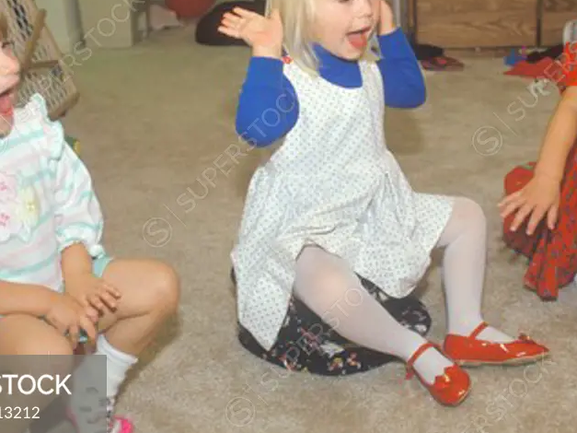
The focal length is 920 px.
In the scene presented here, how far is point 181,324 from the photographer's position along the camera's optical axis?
1504 millimetres

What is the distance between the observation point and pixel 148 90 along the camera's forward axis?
2899mm

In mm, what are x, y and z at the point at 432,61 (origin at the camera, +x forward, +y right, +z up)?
(2976, 469, 507)

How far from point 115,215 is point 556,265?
91 cm

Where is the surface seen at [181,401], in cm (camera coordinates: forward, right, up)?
(131, -15, -26)

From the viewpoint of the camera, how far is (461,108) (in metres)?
2.52

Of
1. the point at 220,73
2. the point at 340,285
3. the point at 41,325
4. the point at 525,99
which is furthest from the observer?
the point at 220,73

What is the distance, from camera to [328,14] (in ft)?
4.21

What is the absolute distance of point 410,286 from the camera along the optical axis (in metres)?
1.39

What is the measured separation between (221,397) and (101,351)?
189mm

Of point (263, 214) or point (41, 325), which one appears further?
point (263, 214)

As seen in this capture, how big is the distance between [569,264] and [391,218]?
0.33 metres

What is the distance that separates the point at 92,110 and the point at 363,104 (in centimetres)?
153

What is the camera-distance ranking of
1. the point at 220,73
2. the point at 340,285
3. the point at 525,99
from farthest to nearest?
the point at 220,73
the point at 525,99
the point at 340,285

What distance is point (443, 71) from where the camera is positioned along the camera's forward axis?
2.93 metres

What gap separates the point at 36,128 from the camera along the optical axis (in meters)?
1.16

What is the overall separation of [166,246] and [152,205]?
213mm

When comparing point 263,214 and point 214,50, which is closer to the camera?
point 263,214

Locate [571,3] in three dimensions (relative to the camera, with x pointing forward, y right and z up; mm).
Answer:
(3019, 942, 710)

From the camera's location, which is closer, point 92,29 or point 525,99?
point 525,99

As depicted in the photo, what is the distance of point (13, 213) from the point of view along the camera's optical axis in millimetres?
1122

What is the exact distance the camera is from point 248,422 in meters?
1.25

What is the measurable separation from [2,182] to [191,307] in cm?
52
